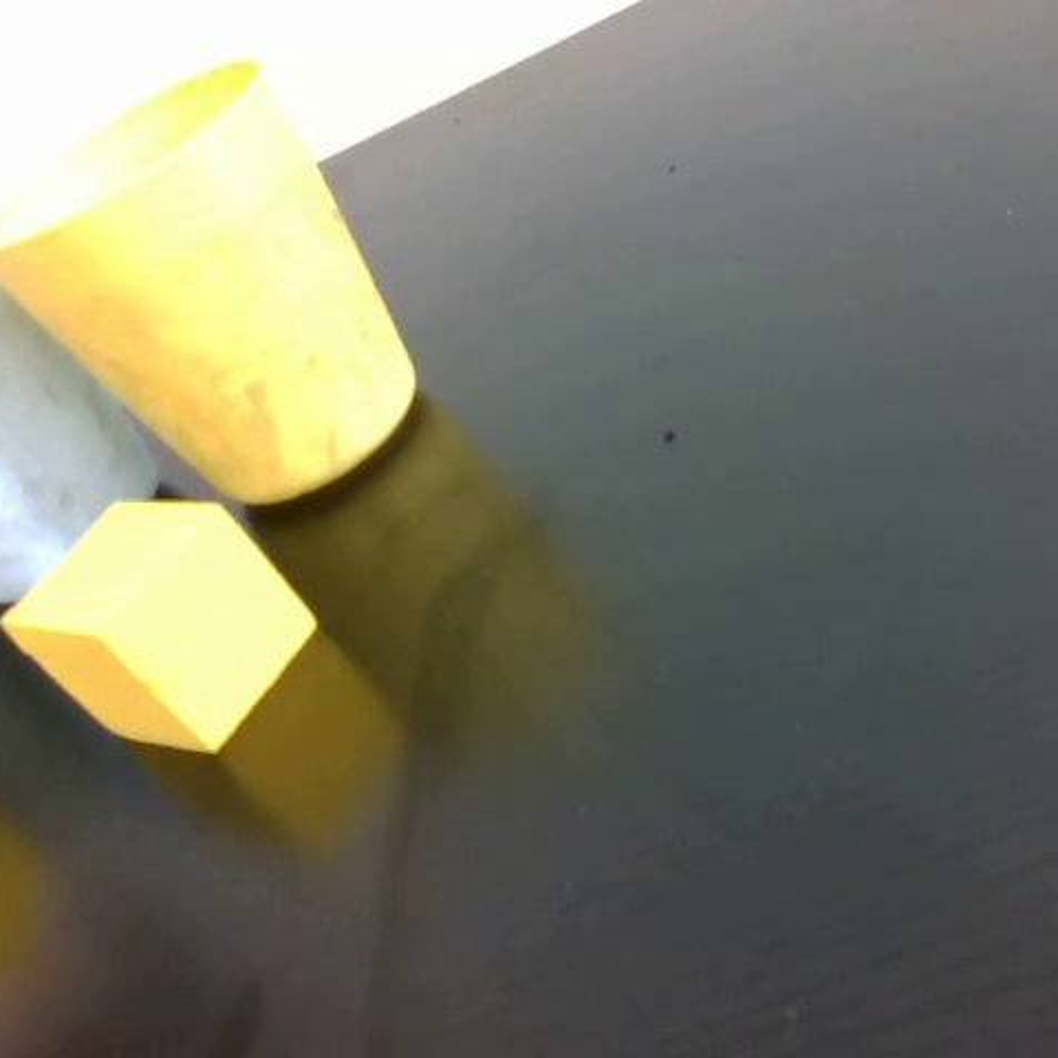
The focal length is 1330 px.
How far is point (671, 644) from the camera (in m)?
0.207
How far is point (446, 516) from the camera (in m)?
0.259
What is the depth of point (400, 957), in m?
0.184
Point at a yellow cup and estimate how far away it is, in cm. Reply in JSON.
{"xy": [181, 247], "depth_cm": 24.1}
